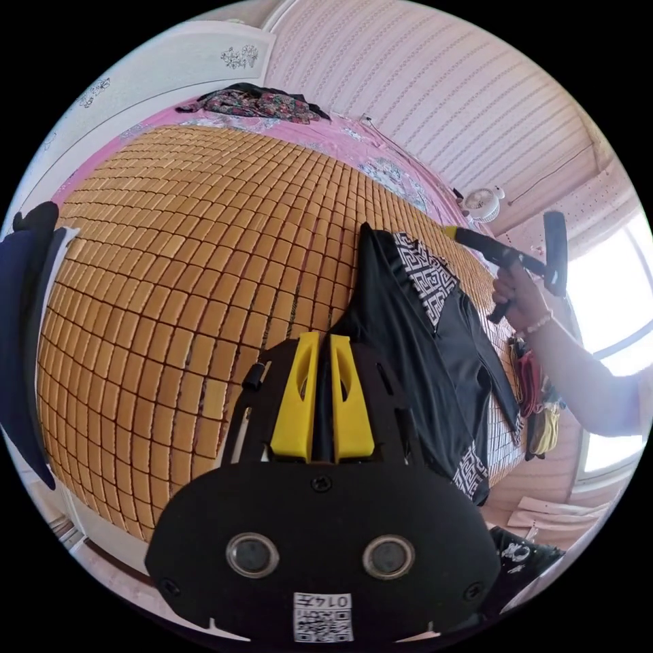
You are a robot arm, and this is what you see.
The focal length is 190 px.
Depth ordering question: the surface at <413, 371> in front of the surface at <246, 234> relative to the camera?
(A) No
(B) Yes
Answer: A
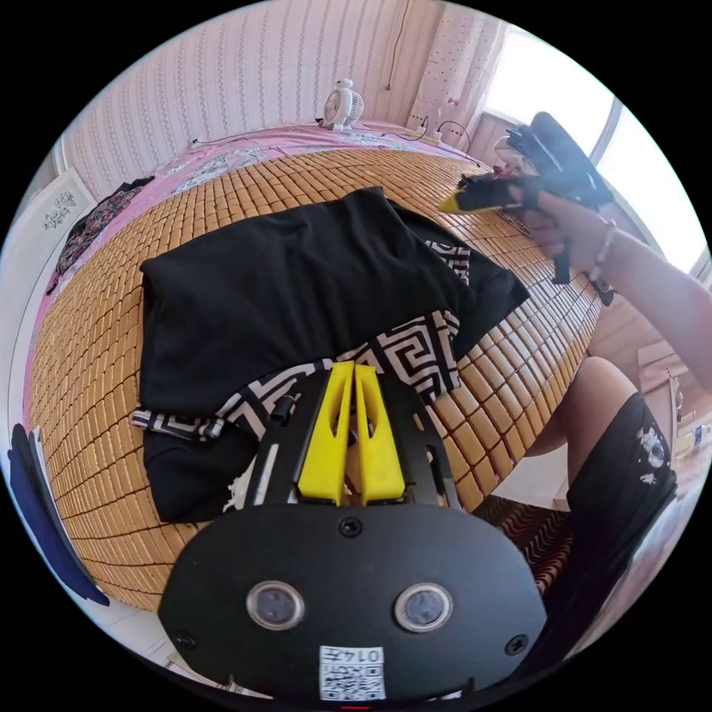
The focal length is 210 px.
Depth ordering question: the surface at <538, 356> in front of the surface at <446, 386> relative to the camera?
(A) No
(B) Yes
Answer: A
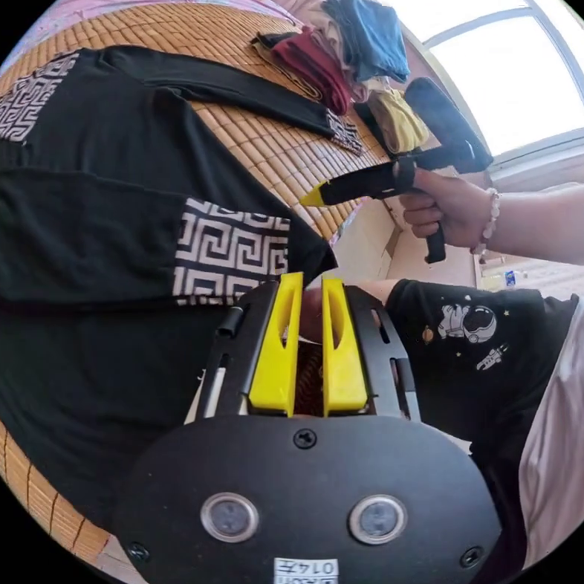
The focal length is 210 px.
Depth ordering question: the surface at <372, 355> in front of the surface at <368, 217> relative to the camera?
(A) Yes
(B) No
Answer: A
